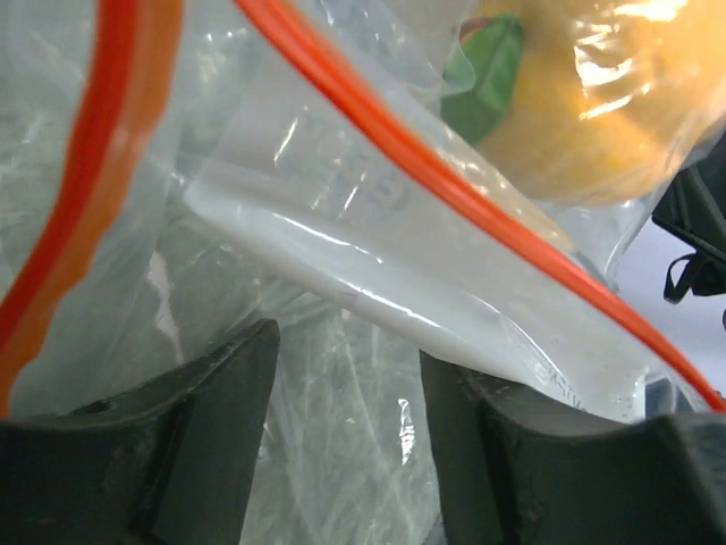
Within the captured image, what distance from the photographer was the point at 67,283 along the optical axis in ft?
0.335

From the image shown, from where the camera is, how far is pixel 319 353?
0.176 meters

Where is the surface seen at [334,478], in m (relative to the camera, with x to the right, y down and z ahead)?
(-0.011, 0.081, 0.176)

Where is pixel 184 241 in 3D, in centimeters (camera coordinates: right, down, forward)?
(-5.1, -1.0, 12.8)

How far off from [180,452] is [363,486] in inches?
5.50

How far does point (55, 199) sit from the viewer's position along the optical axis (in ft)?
0.331

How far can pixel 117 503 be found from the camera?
0.056m

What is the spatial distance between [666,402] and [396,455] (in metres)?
0.314

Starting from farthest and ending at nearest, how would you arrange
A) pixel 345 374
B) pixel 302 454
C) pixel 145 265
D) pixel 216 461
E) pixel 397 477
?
pixel 397 477 → pixel 345 374 → pixel 302 454 → pixel 145 265 → pixel 216 461

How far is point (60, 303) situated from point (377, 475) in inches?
6.04

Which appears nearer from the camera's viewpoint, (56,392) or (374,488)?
(56,392)

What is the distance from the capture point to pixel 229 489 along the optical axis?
0.102 meters

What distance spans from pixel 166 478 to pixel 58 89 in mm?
92

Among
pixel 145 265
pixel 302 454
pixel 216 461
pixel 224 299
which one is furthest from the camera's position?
pixel 302 454

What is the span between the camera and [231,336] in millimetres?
140

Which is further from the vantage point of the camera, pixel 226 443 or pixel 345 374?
pixel 345 374

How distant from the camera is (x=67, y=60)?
10.5 centimetres

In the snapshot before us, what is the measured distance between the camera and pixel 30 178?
9.6 centimetres

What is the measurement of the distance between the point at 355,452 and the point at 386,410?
0.030m

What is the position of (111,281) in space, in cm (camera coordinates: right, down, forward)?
(-6.3, 0.1, 11.0)

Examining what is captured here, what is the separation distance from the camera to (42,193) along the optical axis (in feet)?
0.323

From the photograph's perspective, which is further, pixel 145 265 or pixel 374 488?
pixel 374 488

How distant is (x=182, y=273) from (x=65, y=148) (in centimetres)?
4.2
